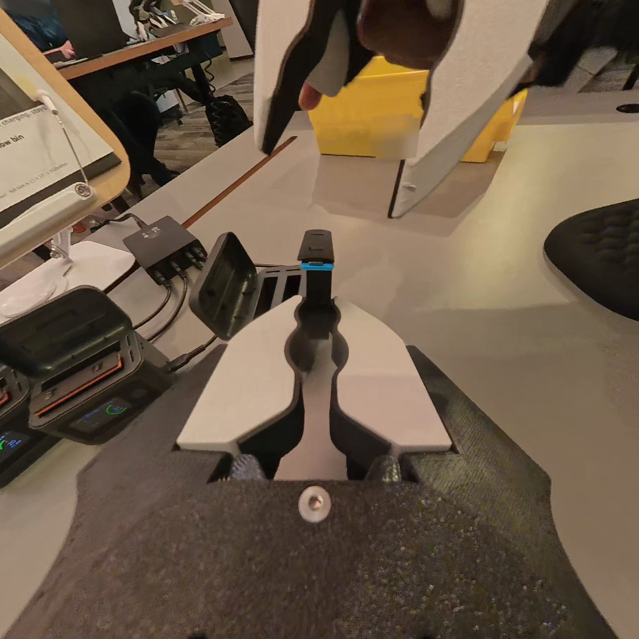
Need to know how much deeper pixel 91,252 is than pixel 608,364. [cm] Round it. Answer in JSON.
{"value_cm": 22}
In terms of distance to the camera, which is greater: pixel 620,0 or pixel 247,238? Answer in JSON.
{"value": "pixel 247,238"}
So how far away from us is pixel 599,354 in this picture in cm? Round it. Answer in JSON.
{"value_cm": 18}
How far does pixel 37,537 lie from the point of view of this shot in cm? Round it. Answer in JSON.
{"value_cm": 18}
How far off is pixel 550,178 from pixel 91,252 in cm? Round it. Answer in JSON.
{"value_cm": 62}
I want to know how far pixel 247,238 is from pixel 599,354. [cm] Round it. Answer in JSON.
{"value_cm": 36}
